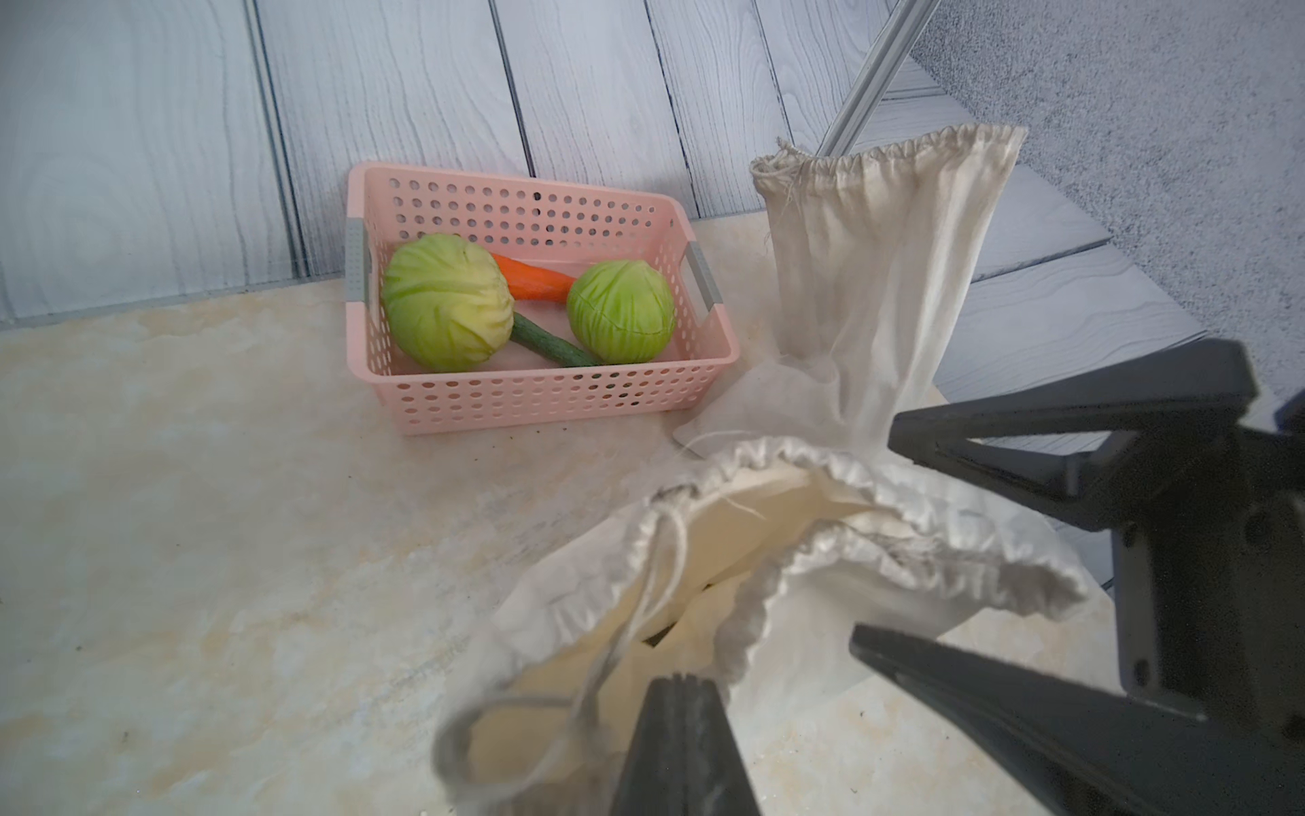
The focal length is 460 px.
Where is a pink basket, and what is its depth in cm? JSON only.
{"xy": [554, 225], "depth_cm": 44.7}
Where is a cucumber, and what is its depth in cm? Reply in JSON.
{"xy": [546, 344], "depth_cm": 39.7}
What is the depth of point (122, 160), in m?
0.29
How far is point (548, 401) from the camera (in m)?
0.36
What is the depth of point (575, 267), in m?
0.48
